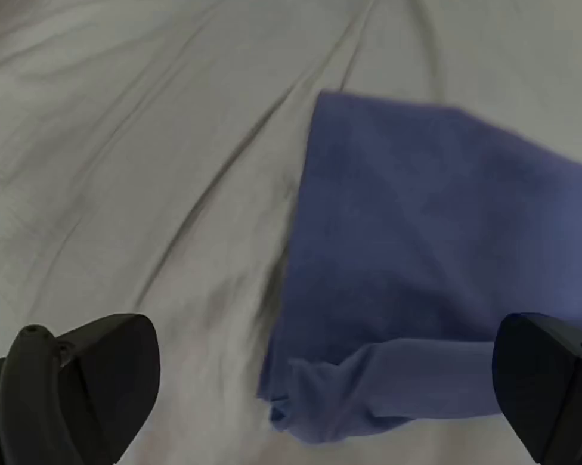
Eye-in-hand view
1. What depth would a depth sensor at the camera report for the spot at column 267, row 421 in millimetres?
The spot at column 267, row 421 appears at a camera distance of 147 mm.
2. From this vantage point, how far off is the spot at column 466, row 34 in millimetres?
The z-distance from the camera to the spot at column 466, row 34 is 220 mm.
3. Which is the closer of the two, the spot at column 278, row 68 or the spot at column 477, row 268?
Measured from the camera, the closer of the spot at column 278, row 68 and the spot at column 477, row 268 is the spot at column 477, row 268.
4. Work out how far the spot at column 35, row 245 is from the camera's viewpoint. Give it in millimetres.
By my estimate, the spot at column 35, row 245 is 157 mm from the camera.
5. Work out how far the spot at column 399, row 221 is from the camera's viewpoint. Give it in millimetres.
The depth of the spot at column 399, row 221 is 174 mm.
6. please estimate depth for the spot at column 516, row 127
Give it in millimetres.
In this image, the depth of the spot at column 516, row 127 is roughly 199 mm.
